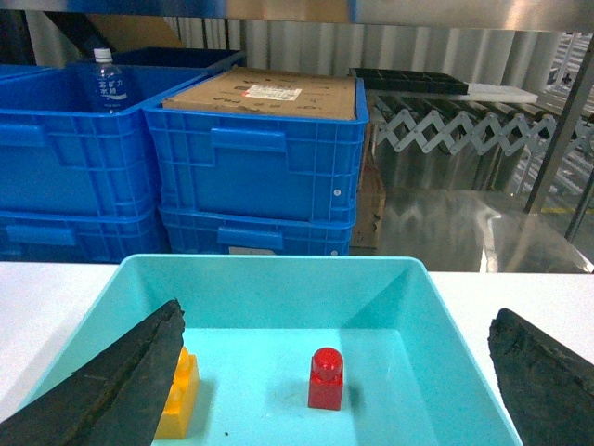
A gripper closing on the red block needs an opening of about 30mm.
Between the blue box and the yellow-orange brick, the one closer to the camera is the yellow-orange brick.
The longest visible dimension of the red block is 59mm.
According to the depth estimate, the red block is 337mm from the camera.
